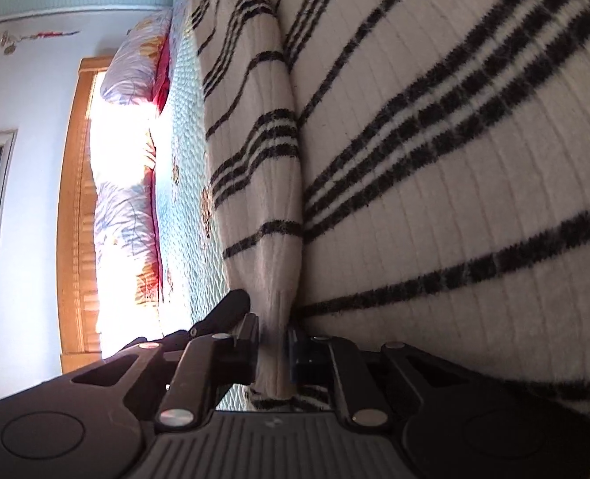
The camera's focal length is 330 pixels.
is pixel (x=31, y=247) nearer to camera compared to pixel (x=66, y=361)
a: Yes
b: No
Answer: b
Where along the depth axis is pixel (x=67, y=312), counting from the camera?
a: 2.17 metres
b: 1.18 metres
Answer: b
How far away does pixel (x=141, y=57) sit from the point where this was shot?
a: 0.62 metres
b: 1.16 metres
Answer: b
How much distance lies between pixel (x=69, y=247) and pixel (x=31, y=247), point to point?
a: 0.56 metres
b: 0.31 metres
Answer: b
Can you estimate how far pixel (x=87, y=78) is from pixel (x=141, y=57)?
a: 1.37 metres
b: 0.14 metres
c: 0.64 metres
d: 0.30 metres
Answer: c
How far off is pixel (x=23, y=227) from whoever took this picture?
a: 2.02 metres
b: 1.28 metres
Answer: b
